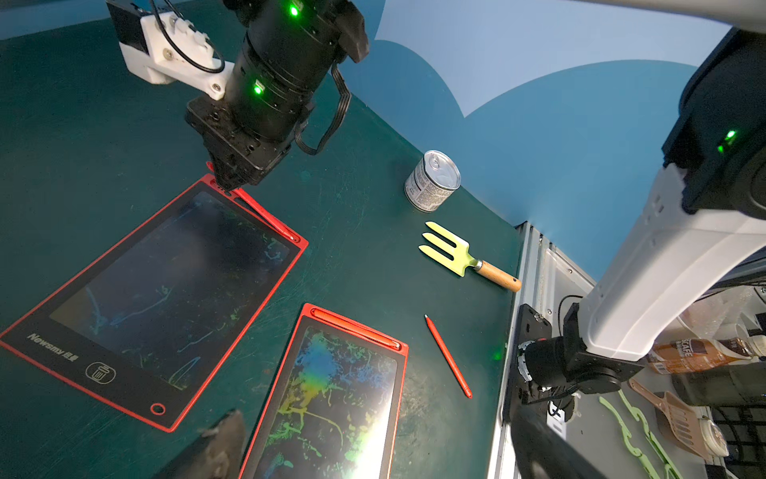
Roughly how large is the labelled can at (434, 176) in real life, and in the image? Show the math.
Physical size ≈ 9.3 cm
Edge pixels: (410, 201), (451, 160)
Apparent size = √((451 - 410)² + (201 - 160)²) = 58 px
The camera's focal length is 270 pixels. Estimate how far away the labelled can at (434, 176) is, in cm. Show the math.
Depth = focal length × physical size / apparent size = 270 × 9.3 / 58 = 43.3 cm
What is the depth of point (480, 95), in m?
0.472
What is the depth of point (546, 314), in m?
0.484
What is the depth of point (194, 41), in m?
0.204
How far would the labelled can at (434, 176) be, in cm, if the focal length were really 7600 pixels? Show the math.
Depth = focal length × physical size / apparent size = 7600 × 9.3 / 58 = 1218.6 cm
